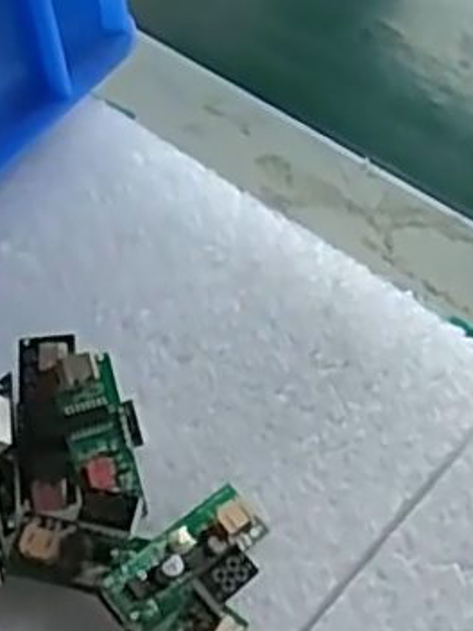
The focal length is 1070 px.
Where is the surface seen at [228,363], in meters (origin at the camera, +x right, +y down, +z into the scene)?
(-0.002, 0.012, 0.270)

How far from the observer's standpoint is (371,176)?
35.1 centimetres

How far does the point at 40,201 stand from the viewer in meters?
0.307

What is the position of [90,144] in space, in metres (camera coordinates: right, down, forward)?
(-0.043, -0.051, 0.318)

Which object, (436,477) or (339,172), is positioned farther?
(339,172)

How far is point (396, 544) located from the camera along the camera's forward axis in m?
0.237

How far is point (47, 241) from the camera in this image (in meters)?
0.297

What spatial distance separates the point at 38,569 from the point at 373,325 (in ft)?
0.332

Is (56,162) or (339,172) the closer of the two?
(56,162)

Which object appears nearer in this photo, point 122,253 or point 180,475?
point 180,475

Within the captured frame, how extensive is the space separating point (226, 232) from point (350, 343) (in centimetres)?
4.9

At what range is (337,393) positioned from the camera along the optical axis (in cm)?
26.3

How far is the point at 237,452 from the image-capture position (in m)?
0.254

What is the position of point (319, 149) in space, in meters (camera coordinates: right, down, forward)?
(0.028, -0.055, 0.357)

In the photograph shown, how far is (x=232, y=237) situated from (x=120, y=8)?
3.70 inches

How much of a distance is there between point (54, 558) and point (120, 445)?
29mm

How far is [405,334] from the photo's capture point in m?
0.270

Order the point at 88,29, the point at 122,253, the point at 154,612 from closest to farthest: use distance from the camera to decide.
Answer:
the point at 154,612 < the point at 122,253 < the point at 88,29

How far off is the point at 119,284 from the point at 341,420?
0.235 ft

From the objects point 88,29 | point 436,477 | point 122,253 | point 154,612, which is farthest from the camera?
point 88,29

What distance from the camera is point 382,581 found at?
0.233 m

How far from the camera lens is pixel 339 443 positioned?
0.836 feet
